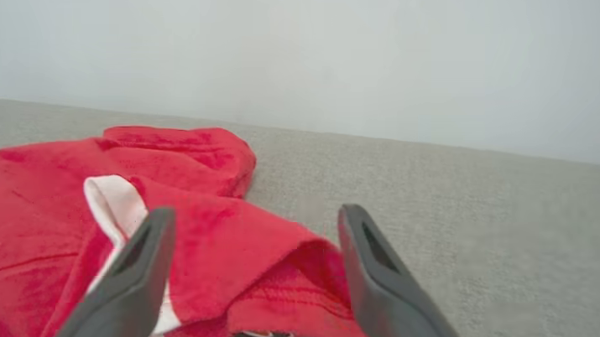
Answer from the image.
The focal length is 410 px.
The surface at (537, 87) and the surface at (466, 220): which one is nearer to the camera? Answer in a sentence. Comparing the surface at (537, 87) and the surface at (466, 220), the smaller distance from the camera belongs to the surface at (466, 220).
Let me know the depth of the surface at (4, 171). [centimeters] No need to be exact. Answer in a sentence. The camera is separated from the surface at (4, 171) by 21 cm.
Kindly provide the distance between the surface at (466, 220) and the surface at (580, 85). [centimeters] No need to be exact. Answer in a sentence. The surface at (466, 220) and the surface at (580, 85) are 29 cm apart.
